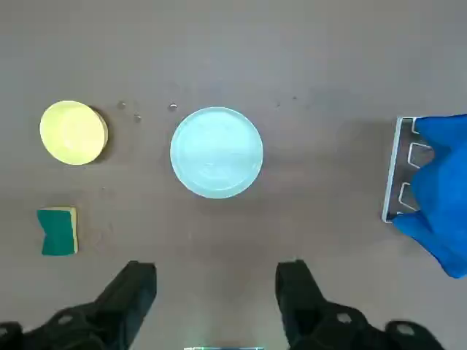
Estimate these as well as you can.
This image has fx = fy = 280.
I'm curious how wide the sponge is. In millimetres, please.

67 millimeters

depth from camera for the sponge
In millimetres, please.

587 millimeters

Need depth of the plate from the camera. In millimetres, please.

576 millimeters

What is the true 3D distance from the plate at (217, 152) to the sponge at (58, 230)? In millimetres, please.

372 millimeters

